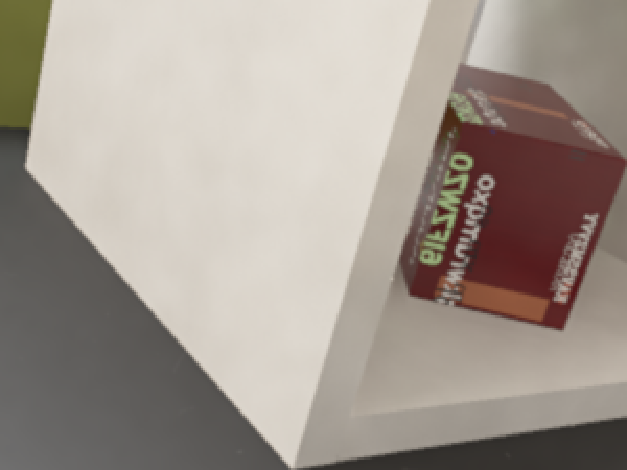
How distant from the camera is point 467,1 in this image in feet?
0.89

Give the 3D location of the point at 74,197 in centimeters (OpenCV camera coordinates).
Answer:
(-10.3, -1.6, 44.4)

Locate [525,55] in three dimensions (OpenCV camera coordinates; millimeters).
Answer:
(116, -99, 582)

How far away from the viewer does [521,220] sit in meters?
0.41

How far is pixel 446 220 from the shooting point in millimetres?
408

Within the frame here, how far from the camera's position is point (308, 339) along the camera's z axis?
1.011ft

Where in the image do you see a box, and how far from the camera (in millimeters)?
(508, 201), 406 millimeters

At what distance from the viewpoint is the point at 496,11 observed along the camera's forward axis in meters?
0.60

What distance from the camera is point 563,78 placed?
0.56 m

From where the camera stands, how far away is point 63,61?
452 millimetres

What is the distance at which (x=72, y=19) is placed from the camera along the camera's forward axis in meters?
0.44
